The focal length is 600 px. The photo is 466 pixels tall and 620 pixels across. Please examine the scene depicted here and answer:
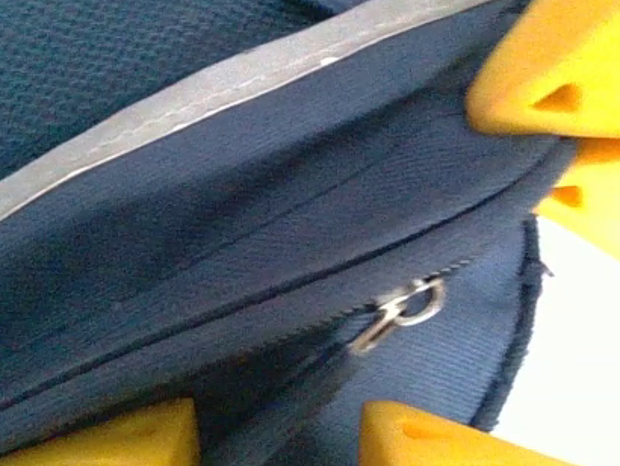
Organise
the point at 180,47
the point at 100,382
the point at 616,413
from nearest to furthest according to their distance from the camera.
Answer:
the point at 100,382
the point at 180,47
the point at 616,413

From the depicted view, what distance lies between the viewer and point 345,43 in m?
0.108

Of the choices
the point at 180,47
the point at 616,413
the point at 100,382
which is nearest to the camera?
the point at 100,382

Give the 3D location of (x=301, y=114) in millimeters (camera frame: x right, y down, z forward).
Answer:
(-1, -20, 101)

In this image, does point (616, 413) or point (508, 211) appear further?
point (616, 413)

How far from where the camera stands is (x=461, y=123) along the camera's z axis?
0.101 metres

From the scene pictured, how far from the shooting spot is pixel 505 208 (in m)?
0.090

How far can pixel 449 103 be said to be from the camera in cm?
10.6

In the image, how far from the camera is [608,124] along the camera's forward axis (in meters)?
0.086

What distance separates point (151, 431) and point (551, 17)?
0.272 feet

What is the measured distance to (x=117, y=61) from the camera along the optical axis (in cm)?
9.6

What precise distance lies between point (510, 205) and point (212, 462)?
5.9cm

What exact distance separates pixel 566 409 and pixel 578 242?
0.256 ft

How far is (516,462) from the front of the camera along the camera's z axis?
73 millimetres

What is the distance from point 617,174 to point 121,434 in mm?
80

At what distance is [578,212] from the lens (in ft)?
0.319

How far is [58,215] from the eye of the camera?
88 mm

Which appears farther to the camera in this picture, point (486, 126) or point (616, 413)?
point (616, 413)

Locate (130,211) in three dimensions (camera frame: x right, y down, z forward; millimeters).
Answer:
(-28, -3, 92)

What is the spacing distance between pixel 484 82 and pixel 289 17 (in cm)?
3.8

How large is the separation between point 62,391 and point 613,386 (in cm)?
29.4

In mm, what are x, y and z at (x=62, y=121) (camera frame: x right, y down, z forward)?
(-40, -18, 93)

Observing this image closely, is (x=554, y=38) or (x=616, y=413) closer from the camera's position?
(x=554, y=38)
